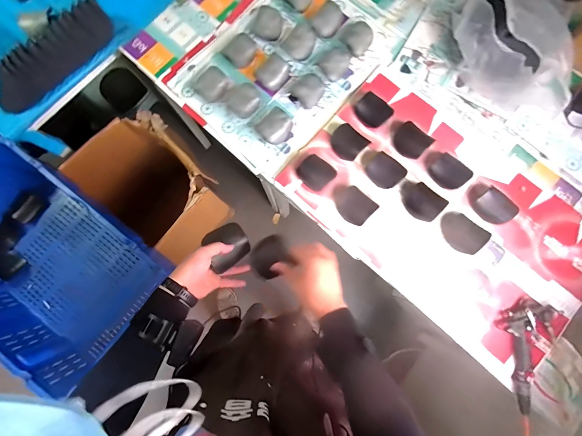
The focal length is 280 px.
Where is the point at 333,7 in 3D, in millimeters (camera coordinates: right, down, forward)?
(124, -616, 833)

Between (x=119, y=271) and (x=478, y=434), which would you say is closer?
(x=119, y=271)

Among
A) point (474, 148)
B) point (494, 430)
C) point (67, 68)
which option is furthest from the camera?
point (494, 430)

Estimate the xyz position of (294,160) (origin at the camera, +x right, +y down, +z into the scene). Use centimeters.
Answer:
(1.1, -16.0, 78.9)

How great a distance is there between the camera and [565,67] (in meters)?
0.68

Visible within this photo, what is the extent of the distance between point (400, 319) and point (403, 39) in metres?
1.42

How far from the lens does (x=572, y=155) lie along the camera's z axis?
795mm

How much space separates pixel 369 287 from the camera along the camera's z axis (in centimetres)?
170.4

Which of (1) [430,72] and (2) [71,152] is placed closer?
(1) [430,72]

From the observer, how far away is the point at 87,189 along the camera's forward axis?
3.549 feet

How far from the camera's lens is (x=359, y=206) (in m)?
0.73

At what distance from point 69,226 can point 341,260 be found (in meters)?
1.30

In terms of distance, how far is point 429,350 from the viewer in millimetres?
1575

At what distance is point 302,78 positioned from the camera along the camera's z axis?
82.7cm

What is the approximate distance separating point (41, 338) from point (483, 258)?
1.30 metres

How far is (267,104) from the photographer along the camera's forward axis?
0.82 meters

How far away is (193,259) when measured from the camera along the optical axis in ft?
1.62

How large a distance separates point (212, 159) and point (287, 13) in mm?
900

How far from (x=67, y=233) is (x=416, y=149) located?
3.702 ft

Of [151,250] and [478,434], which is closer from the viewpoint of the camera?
[151,250]

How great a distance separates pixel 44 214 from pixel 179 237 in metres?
0.45

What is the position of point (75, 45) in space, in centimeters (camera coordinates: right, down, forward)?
(-64.1, -51.5, 84.9)

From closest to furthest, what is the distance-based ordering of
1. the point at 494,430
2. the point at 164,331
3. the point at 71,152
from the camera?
the point at 164,331, the point at 71,152, the point at 494,430
